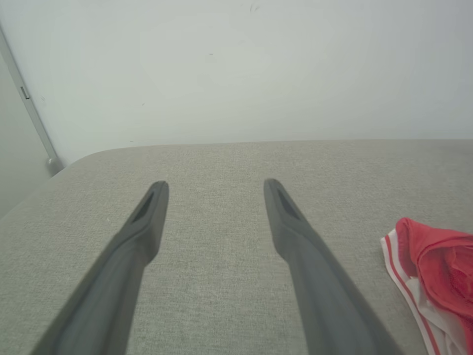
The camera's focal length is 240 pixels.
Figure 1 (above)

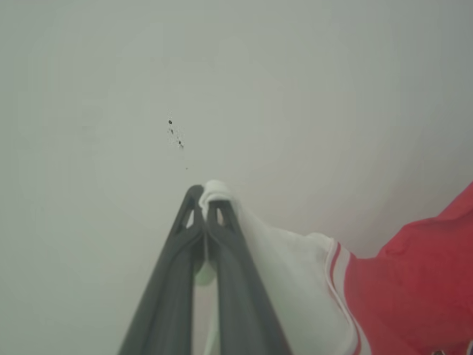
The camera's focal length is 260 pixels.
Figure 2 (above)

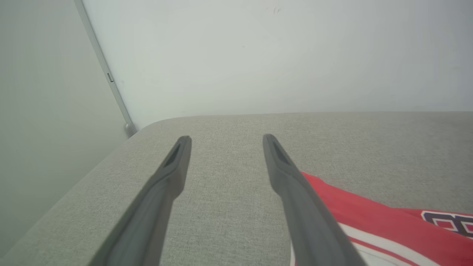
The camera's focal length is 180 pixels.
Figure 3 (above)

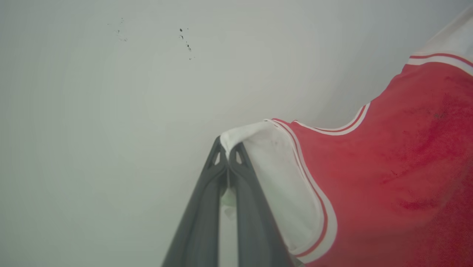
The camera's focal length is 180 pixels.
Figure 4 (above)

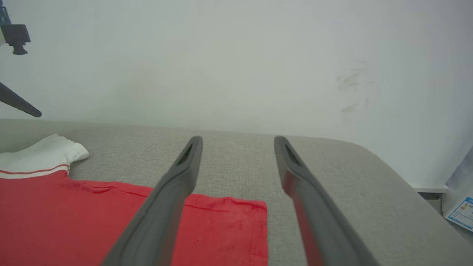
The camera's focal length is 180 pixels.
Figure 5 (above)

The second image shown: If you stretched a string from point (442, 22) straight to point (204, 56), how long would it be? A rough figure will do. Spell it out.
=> Forty centimetres
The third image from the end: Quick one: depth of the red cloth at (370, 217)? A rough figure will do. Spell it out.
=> Twenty centimetres
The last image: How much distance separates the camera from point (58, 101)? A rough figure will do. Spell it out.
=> Sixty-two centimetres
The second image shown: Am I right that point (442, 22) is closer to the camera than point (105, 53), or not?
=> Nope
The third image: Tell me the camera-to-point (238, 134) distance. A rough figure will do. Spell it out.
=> Forty centimetres
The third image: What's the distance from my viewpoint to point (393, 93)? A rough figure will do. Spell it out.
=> Fifty-seven centimetres
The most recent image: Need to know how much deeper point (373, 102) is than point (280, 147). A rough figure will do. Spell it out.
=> Forty-five centimetres
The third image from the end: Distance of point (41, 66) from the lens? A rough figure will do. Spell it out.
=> Fifty centimetres
